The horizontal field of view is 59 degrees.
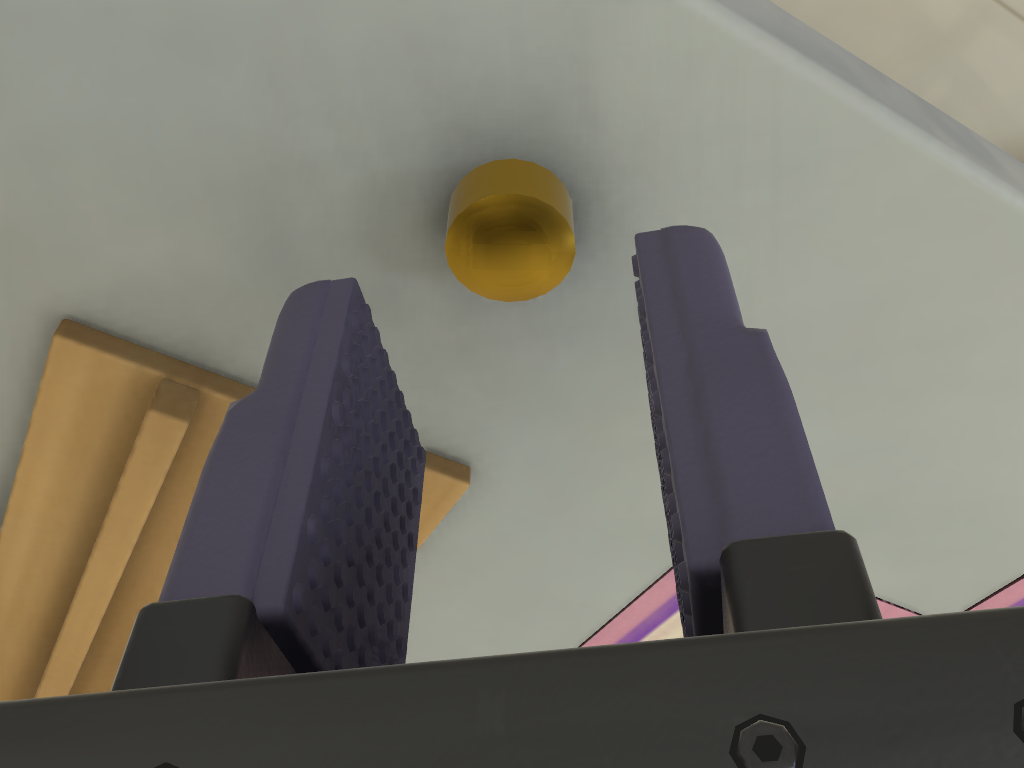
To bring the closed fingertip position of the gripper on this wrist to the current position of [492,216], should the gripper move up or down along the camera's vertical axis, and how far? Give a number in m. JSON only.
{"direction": "up", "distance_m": 0.023}

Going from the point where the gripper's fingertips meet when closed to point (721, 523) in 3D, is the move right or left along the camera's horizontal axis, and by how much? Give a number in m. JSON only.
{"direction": "right", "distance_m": 0.018}

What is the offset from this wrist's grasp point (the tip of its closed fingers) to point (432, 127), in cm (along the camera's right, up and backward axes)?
(-1.4, 3.8, -1.6)

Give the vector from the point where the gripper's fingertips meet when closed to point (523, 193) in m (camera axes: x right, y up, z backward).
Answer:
(0.001, 0.027, -0.013)

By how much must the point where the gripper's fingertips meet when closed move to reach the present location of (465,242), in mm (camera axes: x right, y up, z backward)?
(-9, 19, -17)

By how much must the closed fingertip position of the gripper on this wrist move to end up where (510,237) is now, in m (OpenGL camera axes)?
(-0.001, 0.020, -0.015)

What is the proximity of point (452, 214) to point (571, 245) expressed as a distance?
2.1cm

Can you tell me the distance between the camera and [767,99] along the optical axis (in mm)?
144

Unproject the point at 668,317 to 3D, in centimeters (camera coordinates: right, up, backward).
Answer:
(1.8, 0.8, -10.2)

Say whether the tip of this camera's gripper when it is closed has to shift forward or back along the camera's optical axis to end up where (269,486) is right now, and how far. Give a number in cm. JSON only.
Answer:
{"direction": "back", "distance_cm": 3.7}

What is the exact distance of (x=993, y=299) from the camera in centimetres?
17.1

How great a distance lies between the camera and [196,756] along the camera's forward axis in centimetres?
6.6

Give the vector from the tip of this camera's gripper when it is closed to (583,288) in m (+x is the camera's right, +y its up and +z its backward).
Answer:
(0.013, 0.014, -0.039)

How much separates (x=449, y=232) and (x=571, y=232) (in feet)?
0.066

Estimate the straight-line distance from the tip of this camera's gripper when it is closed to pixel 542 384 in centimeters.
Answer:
5.7

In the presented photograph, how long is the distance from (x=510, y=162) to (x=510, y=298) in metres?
0.023

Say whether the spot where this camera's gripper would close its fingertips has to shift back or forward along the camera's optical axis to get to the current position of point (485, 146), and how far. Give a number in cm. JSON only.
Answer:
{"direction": "forward", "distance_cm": 1.9}

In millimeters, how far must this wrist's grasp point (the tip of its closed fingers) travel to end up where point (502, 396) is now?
59

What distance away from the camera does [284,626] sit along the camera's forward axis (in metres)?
0.085

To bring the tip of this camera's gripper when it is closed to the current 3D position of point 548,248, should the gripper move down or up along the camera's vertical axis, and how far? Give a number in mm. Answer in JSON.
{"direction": "up", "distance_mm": 18}
